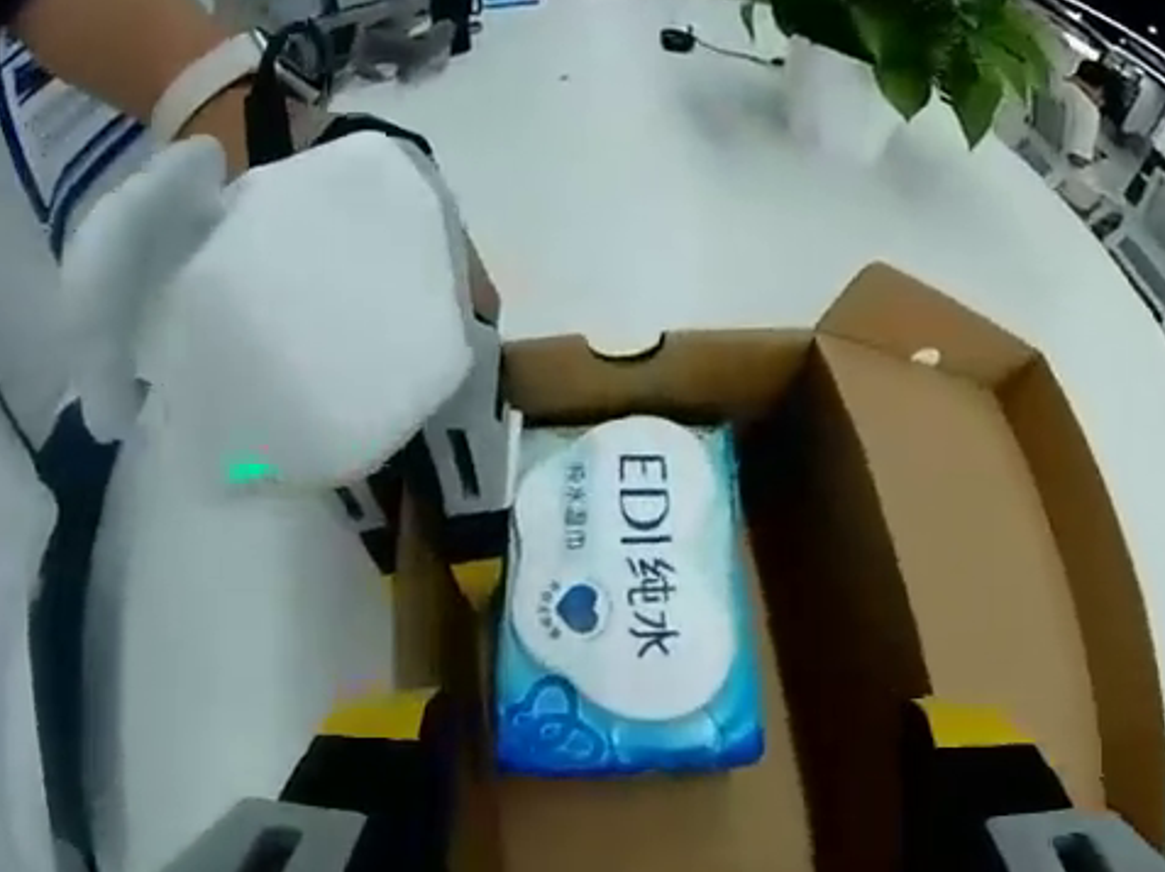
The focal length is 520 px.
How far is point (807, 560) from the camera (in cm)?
20.7
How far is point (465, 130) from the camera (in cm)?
42.4
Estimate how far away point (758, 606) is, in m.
0.228
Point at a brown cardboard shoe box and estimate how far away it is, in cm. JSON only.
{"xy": [939, 548], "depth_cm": 16.0}
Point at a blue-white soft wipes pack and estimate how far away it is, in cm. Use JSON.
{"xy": [628, 641], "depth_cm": 15.7}
